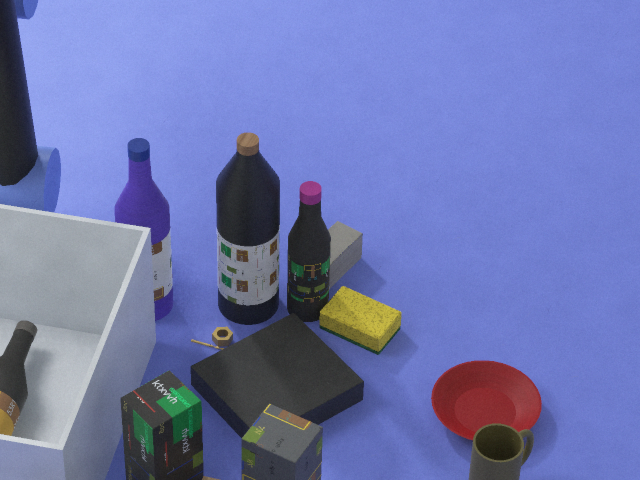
- Distance of the sponge near (360, 320) from the lens? Report lengths in metres.
- 2.83 meters.
- Compute the depth of pixel (241, 433) in camera coordinates. Report lengths in metres.
- 2.71 meters.
- Which would the camera see as farther away: the plate near (485, 397) or pixel (316, 69)?
- Pixel (316, 69).
- Work out how far the bottle near (308, 257) is from the camera's viewpoint. Report lengths in metres.
- 2.79 meters.
- What's the distance to the nut near (222, 332) from the camera position? Report lengths in metres.
- 2.85 meters.
- I want to know how far pixel (229, 232) is from the camera. Report lengths in metres.
- 2.76 meters.
- Which is further into the scene, pixel (593, 109) or pixel (430, 393)?
- Pixel (593, 109).
- Work out how far pixel (316, 327) is from the camera's viewpoint. Report lengths in metres.
- 2.87 meters.
